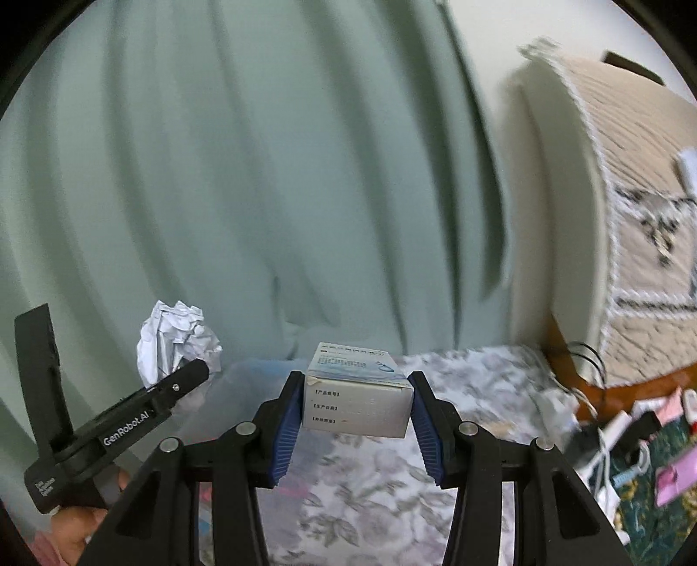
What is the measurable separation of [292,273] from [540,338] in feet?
1.811

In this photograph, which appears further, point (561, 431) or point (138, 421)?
point (561, 431)

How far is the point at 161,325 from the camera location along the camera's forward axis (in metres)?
0.178

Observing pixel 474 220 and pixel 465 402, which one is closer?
pixel 474 220

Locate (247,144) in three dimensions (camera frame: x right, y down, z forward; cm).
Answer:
(-19.0, -29.1, 38.7)

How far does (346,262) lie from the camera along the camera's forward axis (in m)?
0.502

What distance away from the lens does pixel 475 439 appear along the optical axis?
0.068 meters

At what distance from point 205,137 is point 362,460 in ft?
2.165

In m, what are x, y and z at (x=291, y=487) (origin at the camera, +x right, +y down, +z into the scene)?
(-0.109, 0.316, 0.382)

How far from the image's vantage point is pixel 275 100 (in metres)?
0.335

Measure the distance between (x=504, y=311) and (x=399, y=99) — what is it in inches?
17.43

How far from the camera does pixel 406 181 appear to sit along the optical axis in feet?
1.199

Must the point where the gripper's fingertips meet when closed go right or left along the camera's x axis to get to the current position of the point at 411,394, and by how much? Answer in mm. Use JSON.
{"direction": "right", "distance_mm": 22}

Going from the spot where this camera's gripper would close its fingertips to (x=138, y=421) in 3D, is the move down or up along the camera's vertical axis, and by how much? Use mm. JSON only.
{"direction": "down", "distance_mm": 26}

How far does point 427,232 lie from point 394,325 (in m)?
0.236

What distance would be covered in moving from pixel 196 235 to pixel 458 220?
19.17 inches

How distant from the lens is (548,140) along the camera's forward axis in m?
0.267

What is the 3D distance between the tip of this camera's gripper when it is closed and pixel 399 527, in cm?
31.9

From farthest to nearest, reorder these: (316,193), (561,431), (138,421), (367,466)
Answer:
(316,193) > (367,466) > (561,431) > (138,421)

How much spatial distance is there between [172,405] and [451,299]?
470 millimetres

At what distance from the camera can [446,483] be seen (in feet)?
0.205

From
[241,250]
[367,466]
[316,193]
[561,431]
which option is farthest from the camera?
[241,250]

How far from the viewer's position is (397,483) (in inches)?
13.68

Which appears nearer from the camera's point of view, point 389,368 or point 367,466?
point 389,368

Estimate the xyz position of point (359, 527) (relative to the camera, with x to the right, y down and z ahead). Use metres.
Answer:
(0.009, 0.322, 0.293)

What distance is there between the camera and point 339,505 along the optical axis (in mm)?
334

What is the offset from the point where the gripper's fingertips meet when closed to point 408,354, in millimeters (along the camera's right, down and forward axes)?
(123, 72, 460)
